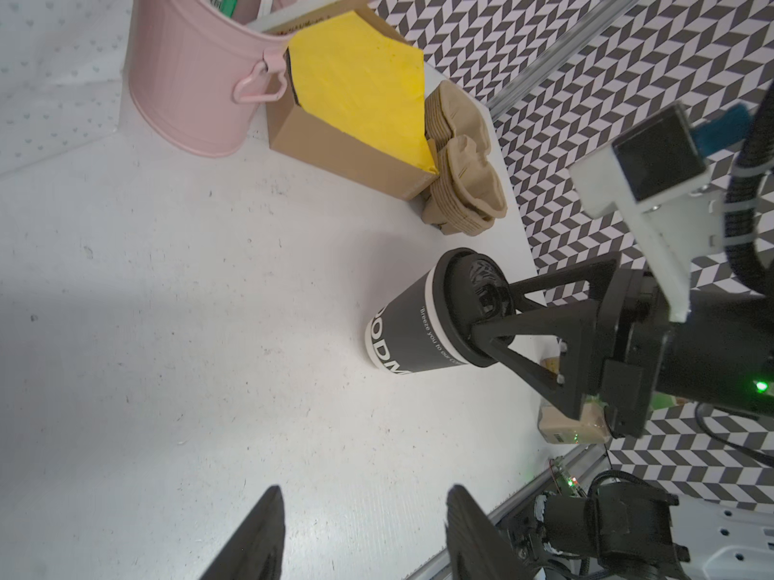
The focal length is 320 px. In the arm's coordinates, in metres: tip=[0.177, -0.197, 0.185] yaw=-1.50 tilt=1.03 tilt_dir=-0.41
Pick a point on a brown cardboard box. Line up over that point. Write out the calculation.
Brown cardboard box: at (303, 137)
Going straight down, the gripper lands at: (203, 483)
Error right in the picture ≈ 0.039 m
Error up in the picture ≈ 0.299 m
Picture right, in the arm's axes = (cos(yaw), sin(yaw)) = (cos(-1.50), sin(-1.50)) = (0.071, -0.997)
Picture up, in the arm's axes = (-sin(yaw), cos(yaw)) = (0.997, 0.071)
Move = error right × picture right + error up × picture up = 0.039 × (0.071, -0.997) + 0.299 × (0.997, 0.071) = (0.301, -0.018) m
New position = tip + move = (0.177, -0.197) + (0.301, -0.018) = (0.478, -0.215) m
Distance to move = √(0.301² + (-0.018)²) = 0.302 m
Already lined up (within 0.02 m)? 0.302 ≥ 0.02, so no
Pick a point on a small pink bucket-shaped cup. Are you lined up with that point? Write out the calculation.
Small pink bucket-shaped cup: at (206, 65)
Going straight down, the gripper lands at: (203, 483)
Error right in the picture ≈ -0.058 m
Error up in the picture ≈ 0.245 m
Picture right, in the arm's axes = (cos(yaw), sin(yaw)) = (cos(-1.50), sin(-1.50)) = (0.071, -0.997)
Picture up, in the arm's axes = (-sin(yaw), cos(yaw)) = (0.997, 0.071)
Move = error right × picture right + error up × picture up = -0.058 × (0.071, -0.997) + 0.245 × (0.997, 0.071) = (0.240, 0.075) m
New position = tip + move = (0.177, -0.197) + (0.240, 0.075) = (0.417, -0.122) m
Distance to move = √(0.240² + 0.075²) = 0.251 m
Lined up (within 0.02 m)? 0.251 ≥ 0.02, so no
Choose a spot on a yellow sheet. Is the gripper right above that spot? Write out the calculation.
Yellow sheet: at (358, 73)
Going straight down, the gripper lands at: (203, 483)
Error right in the picture ≈ 0.094 m
Error up in the picture ≈ 0.419 m
Picture right, in the arm's axes = (cos(yaw), sin(yaw)) = (cos(-1.50), sin(-1.50)) = (0.071, -0.997)
Picture up, in the arm's axes = (-sin(yaw), cos(yaw)) = (0.997, 0.071)
Move = error right × picture right + error up × picture up = 0.094 × (0.071, -0.997) + 0.419 × (0.997, 0.071) = (0.424, -0.064) m
New position = tip + move = (0.177, -0.197) + (0.424, -0.064) = (0.601, -0.261) m
Distance to move = √(0.424² + (-0.064)²) = 0.429 m
Lined up (within 0.02 m)? 0.429 ≥ 0.02, so no
